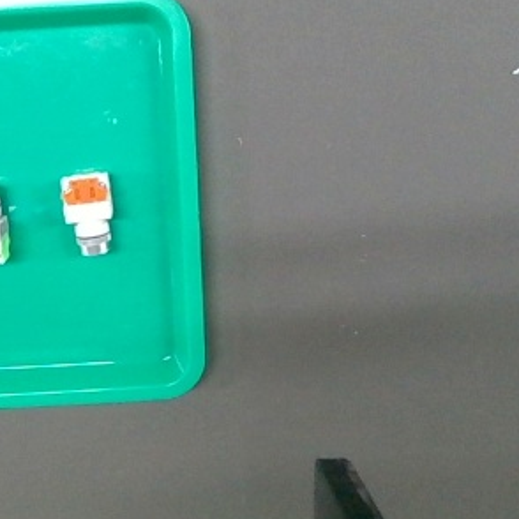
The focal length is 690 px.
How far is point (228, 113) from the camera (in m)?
0.551
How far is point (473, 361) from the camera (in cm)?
60.6
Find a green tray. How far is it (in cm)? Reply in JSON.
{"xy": [16, 94], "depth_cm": 54.6}
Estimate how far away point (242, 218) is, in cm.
57.2
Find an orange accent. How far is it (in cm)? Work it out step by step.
Position in the image: (82, 191)
Endpoints: (64, 190), (108, 190)
Size in the image = 108 - 64 = 44 px
Actual size ~ 3.5 cm
Depth = focal length * actual size / size in the image = 690 * 3.5 / 44 = 54.9 cm
